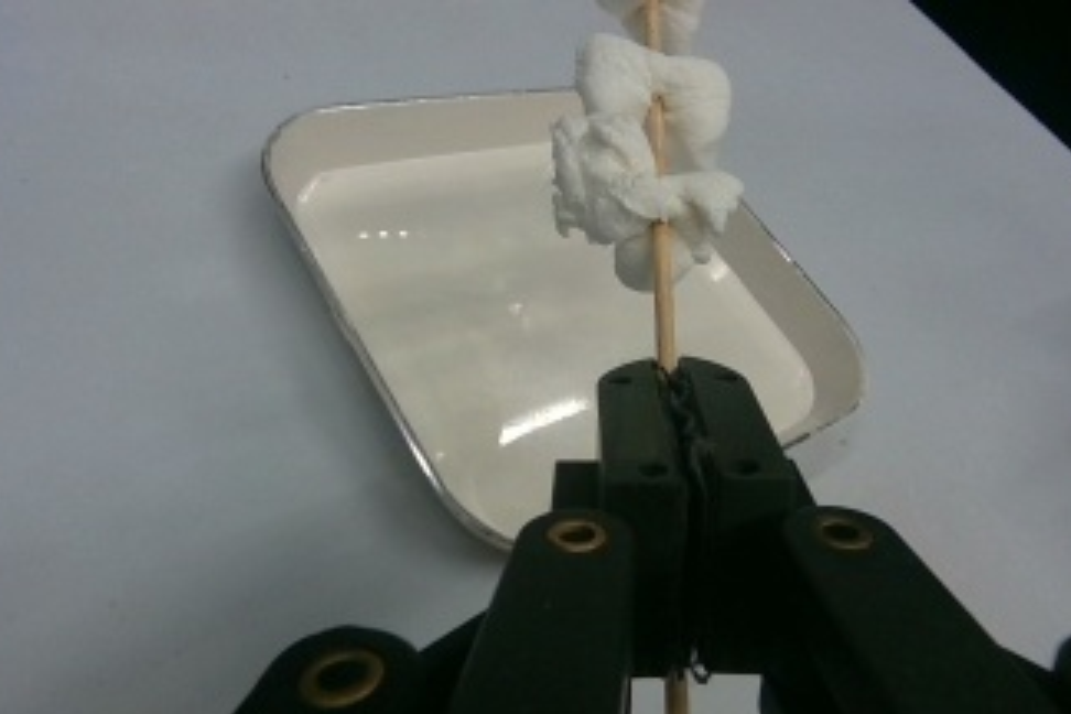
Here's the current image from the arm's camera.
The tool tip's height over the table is 7.3cm.
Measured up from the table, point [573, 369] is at 0.0cm.
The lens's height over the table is 16.1cm.
